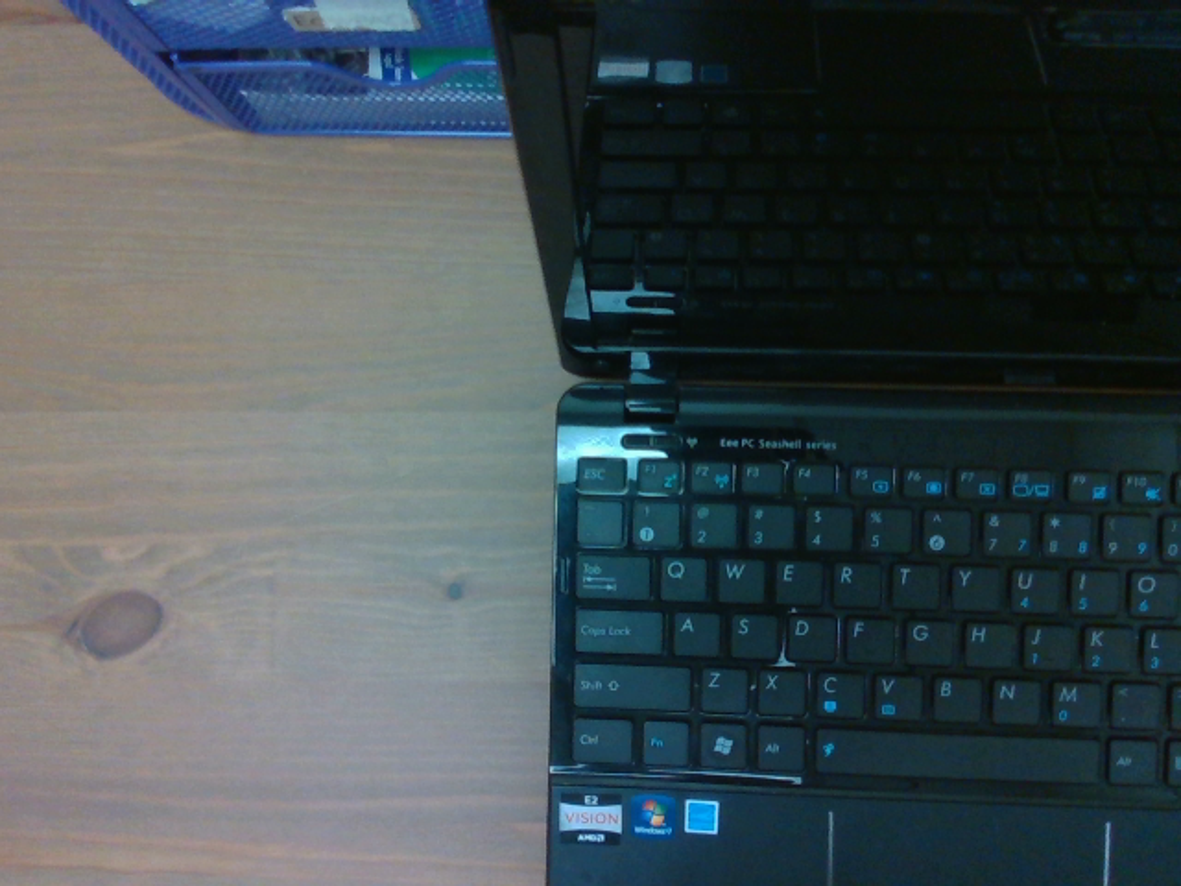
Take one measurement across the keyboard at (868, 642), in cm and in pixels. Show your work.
Real size ≈ 11.4 cm
Edges: (865, 788), (874, 398)
Apparent size = √((874 - 865)² + (788 - 398)²) = 390 px
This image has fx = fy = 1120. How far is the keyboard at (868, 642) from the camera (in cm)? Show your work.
Depth = focal length · real size / apparent size = 1120 · 11.4 / 390 = 32.7 cm
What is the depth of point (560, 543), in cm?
33.7
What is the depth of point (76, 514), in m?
0.378
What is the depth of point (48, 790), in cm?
37.3
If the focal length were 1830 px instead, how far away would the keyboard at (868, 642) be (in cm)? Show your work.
Depth = focal length · real size / apparent size = 1830 · 11.4 / 390 = 53.5 cm
